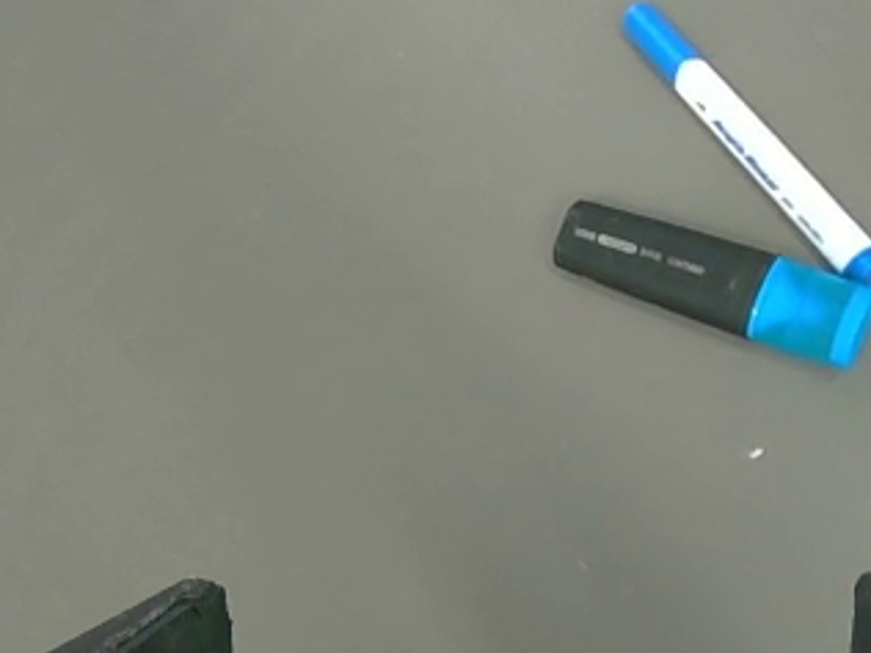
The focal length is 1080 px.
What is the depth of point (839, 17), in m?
0.341
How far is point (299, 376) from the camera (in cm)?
41.2
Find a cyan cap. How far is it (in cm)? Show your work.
Position in the image: (808, 312)
Edge pixels: (760, 294), (866, 332)
Size in pixels = √((866 - 760)² + (332 - 294)²) = 113 px
Physical size ≈ 3.3 cm
Depth = focal length × physical size / size in pixels = 1080 × 3.3 / 113 = 31.5 cm
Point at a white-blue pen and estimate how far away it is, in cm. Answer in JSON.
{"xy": [784, 177], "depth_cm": 33.7}
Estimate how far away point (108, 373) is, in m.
0.449
